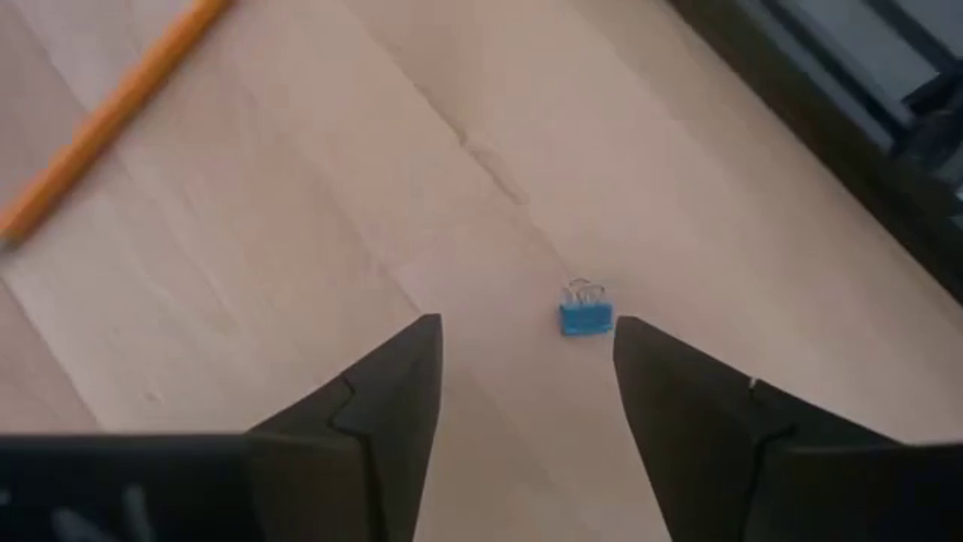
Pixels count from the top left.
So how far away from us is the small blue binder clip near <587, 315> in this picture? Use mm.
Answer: I'd say 155 millimeters.
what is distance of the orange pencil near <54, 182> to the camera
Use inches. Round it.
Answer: About 6 inches.
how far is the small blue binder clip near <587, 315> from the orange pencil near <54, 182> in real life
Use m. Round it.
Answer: My estimate is 0.17 meters.
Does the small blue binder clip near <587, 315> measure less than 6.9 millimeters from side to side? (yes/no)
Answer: No
